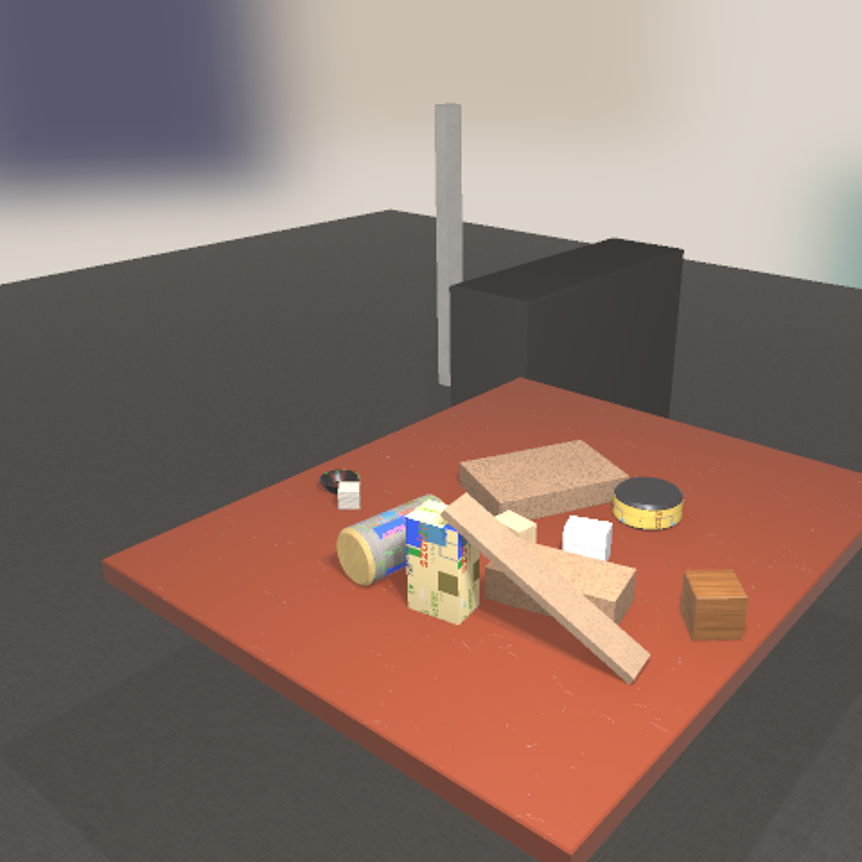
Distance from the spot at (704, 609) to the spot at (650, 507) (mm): 219 millimetres
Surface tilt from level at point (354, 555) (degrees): 89 degrees
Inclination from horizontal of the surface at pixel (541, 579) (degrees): 30 degrees
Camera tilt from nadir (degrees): 66 degrees
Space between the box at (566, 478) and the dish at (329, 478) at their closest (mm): 131 millimetres
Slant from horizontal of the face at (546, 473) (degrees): 0 degrees
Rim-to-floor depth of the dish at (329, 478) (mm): 13 millimetres
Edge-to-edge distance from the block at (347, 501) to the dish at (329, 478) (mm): 7 millimetres
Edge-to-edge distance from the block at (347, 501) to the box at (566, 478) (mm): 134 millimetres
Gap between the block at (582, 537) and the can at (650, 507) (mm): 69 millimetres
